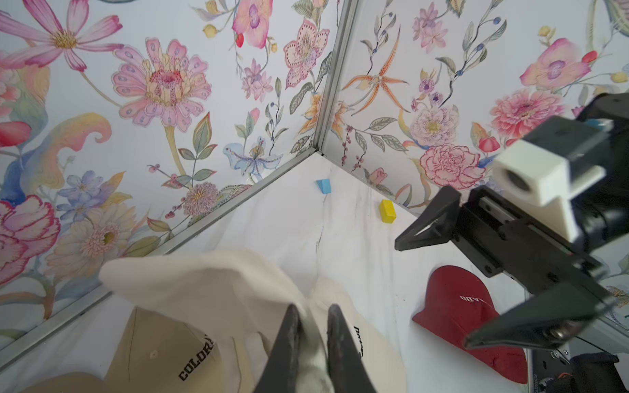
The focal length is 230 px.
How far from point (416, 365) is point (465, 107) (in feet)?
1.829

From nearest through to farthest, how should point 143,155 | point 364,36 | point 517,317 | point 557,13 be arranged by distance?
point 517,317 → point 143,155 → point 557,13 → point 364,36

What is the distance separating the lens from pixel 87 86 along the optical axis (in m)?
0.286

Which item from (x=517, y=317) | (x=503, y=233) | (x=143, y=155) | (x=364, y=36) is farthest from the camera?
(x=364, y=36)

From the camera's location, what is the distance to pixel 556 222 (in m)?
0.159

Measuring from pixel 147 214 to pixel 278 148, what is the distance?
15.00 inches

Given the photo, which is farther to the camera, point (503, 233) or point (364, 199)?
point (364, 199)

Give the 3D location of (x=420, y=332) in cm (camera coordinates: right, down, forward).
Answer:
(22.0, 26.4, 48.4)

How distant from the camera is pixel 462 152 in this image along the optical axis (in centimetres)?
62.1

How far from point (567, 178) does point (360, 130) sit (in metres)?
0.672

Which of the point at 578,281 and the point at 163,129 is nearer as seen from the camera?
the point at 578,281

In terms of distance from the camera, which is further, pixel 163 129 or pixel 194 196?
pixel 194 196

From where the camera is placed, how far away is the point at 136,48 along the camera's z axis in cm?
30.9

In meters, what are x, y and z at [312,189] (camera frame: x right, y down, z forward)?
(-0.006, -0.020, 0.692)

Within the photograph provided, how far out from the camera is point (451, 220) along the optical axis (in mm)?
233

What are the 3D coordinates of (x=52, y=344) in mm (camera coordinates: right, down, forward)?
(-397, 209, 357)

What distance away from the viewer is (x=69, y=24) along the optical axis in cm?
24.9

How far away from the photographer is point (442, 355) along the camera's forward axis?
1.518ft

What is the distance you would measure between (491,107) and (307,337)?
668 mm

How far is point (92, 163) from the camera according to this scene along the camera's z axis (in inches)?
13.11

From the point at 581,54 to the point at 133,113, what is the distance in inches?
31.35

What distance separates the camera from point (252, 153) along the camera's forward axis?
24.95 inches

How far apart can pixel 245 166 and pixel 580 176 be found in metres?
0.617
